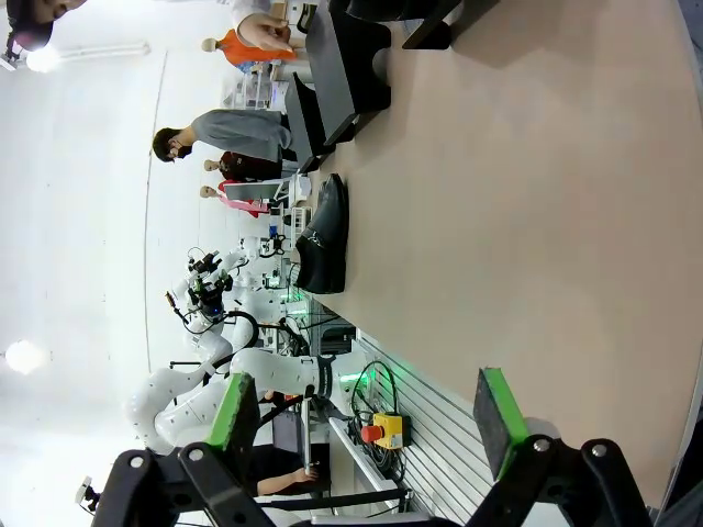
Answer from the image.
### Say how far the loose shoes at <320, 235> is from the surface at <95, 388>.
[A] 5.09m
[B] 41.27m
[C] 10.22m
[D] 20.54m
A

### Say how far the surface at <119, 59> is from the surface at <136, 213>.
[A] 4.08m
[B] 2.35m
[C] 7.10m
B

### Say how far the surface at <123, 221> is from the surface at <121, 365>.
[A] 1.87m
[B] 1.17m
[C] 3.00m
A

